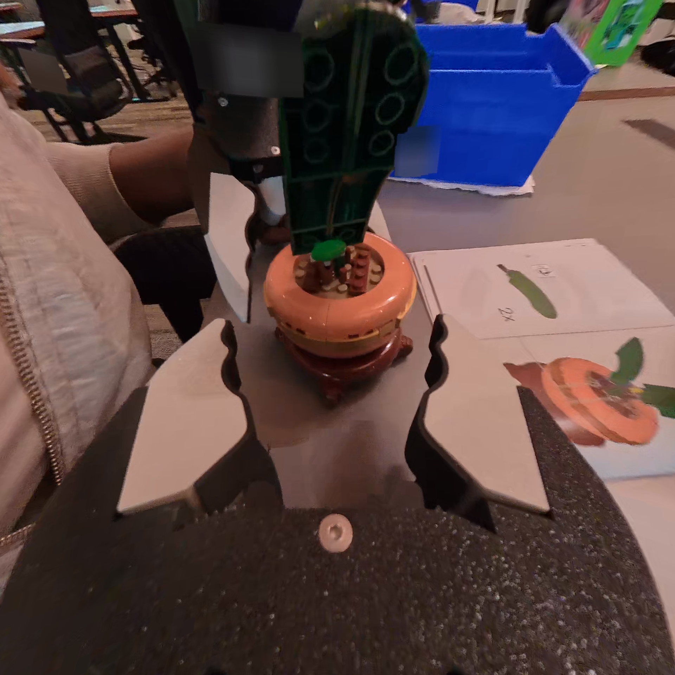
Which sits in front relative to the camera, the spot at pixel 192,330 or the spot at pixel 442,481? the spot at pixel 442,481
Which sits in front relative to the camera, the spot at pixel 476,577 or the spot at pixel 95,4? the spot at pixel 476,577
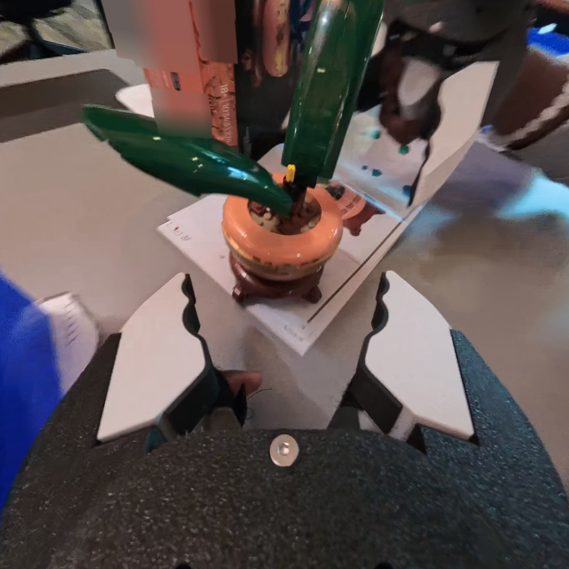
Which sits in front relative to the camera, the spot at pixel 164,206 or the spot at pixel 488,4? the spot at pixel 488,4
Which sits in front relative to the camera, the spot at pixel 374,272 or the spot at pixel 62,16? the spot at pixel 374,272
